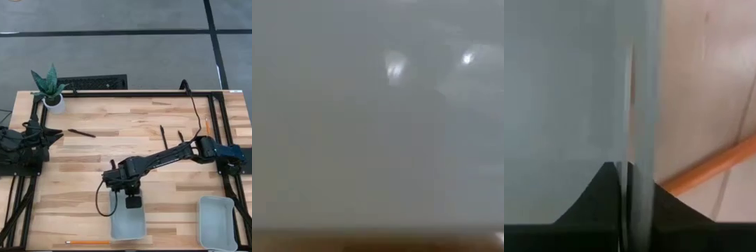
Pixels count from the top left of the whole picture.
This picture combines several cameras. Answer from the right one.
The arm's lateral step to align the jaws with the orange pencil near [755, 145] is 64 mm right.
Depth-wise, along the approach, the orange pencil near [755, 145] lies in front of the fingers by 8 mm.
